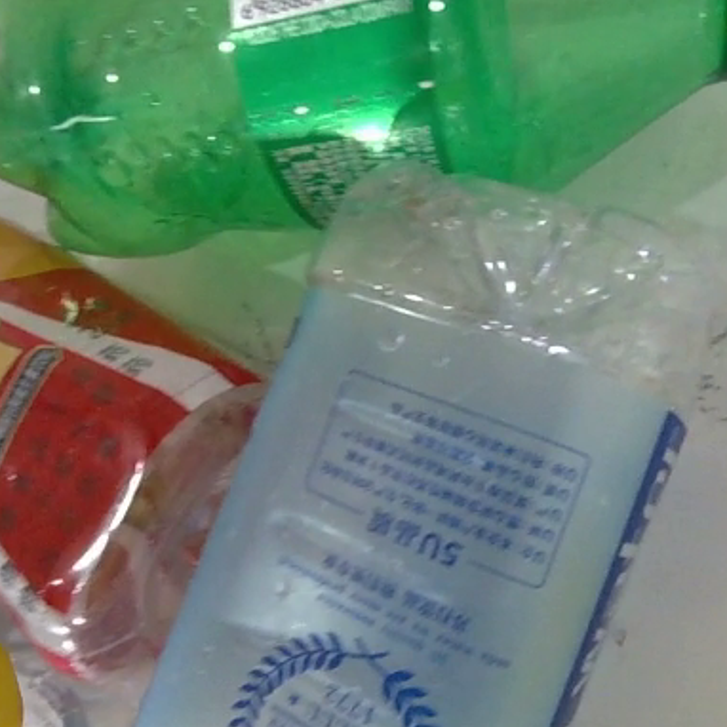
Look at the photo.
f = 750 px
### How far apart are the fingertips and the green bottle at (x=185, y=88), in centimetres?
approx. 9.7 cm

